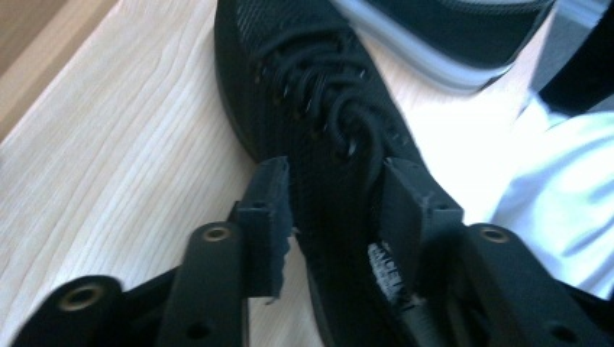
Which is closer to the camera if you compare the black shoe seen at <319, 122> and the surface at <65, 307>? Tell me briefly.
The surface at <65, 307> is nearer.
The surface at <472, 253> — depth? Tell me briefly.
6.6 cm from the camera.
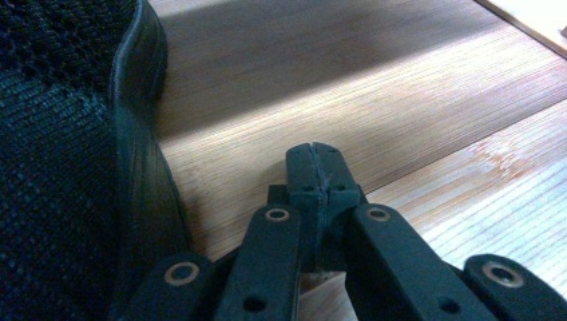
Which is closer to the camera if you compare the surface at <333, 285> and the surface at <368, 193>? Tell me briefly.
The surface at <333, 285> is nearer.
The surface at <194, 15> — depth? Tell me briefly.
17.8 cm from the camera.
